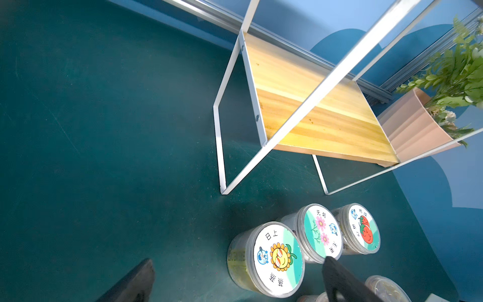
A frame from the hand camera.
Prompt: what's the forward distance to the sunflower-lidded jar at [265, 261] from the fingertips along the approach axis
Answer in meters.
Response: 0.069 meters

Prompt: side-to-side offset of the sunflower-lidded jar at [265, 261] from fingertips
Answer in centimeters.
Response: right: 3.2 centimeters

